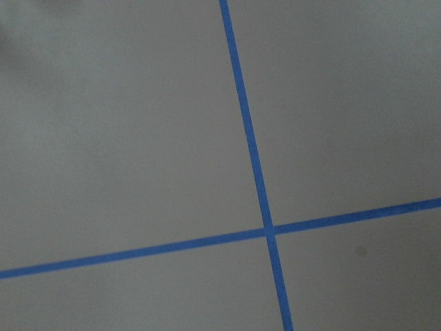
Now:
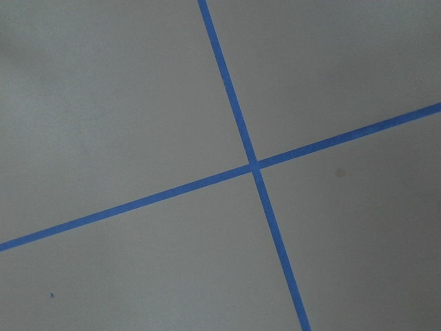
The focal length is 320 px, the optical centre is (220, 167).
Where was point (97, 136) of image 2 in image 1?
[103, 131]
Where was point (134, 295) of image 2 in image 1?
[118, 308]
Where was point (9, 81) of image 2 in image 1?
[16, 56]
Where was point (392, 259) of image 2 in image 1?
[398, 314]
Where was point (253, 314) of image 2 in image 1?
out of view
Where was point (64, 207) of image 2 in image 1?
[55, 202]
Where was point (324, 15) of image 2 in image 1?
[368, 43]
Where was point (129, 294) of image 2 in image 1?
[113, 306]
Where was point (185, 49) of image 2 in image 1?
[213, 54]
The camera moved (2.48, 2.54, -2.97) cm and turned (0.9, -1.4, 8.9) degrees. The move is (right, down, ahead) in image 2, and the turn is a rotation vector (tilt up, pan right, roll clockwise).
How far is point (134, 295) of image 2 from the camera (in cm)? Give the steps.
In image 1: (118, 308)
Lens distortion: small
With the camera's turn undone = (118, 308) rotated by (-0.9, 1.4, -8.9) degrees = (149, 327)
Parallax in y = 327 - 295 = 32 px
Pixels from centre = 327 - 167 = 160 px
Depth = (focal length × move down - pixels from centre × move ahead) / parallax = (320 × 2.54 - 160 × (-2.97)) / 32 = (812.8 - (-475.2)) / 32 = 1288 / 32 = 40.2 cm
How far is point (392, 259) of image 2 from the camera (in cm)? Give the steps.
In image 1: (398, 314)
Lens distortion: small
With the camera's turn undone = (398, 314) rotated by (-0.9, 1.4, -8.9) degrees = (431, 292)
Parallax in x = 431 - 392 = 39 px
Pixels from centre = 431 - 220 = 211 px
Depth = (focal length × move right - pixels from centre × move ahead) / parallax = (320 × 2.48 - 211 × (-2.97)) / 39 = (793.6 - (-626.67)) / 39 = 1420.27 / 39 = 36.4 cm
